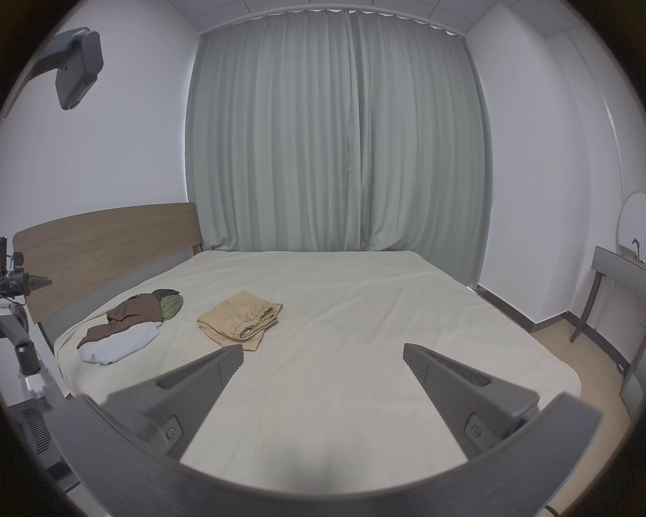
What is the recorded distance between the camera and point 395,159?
1.20 meters

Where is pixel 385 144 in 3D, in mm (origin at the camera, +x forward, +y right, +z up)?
(1172, 491, 890)

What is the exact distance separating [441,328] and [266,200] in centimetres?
144.6

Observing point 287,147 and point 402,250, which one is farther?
point 402,250

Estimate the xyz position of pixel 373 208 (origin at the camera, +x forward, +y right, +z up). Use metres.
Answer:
(1.380, 0.422, 0.416)

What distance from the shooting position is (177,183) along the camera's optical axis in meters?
1.20

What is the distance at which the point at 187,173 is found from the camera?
1.25 meters

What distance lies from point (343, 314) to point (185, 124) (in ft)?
6.73

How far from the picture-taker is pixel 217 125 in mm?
1147

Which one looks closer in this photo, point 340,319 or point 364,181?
point 340,319

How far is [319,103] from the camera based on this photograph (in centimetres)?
111.9

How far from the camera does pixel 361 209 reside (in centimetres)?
136.1

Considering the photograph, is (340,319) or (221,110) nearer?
(340,319)

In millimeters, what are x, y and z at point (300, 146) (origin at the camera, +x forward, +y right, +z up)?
(1247, -173, 902)

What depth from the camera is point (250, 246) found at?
5.067ft

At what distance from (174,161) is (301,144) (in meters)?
1.14

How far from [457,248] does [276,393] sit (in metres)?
1.75

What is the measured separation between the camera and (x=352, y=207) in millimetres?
1357

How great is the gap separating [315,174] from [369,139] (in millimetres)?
519

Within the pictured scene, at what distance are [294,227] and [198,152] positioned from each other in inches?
44.11

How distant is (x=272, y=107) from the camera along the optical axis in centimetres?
114.3
